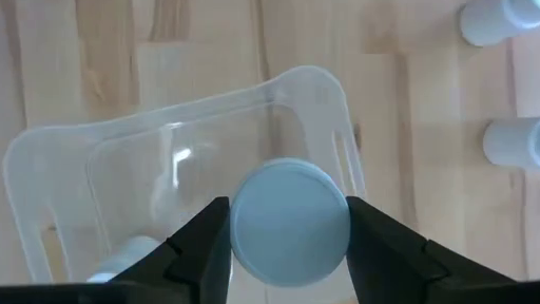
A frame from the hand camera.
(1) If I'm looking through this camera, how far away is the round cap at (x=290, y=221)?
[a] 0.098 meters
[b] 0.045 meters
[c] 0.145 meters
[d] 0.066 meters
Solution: [a]
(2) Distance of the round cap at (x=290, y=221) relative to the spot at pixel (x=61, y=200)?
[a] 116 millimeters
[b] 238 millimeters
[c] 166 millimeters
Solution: [b]
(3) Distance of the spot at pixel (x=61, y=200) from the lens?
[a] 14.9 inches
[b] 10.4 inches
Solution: [b]
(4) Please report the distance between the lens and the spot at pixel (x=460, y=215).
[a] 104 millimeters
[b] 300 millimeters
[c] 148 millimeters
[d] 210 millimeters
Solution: [b]
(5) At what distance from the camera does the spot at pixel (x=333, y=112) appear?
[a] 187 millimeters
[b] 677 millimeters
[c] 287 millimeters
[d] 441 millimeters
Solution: [c]
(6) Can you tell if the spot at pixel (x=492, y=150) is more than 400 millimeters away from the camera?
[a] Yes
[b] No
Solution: [b]
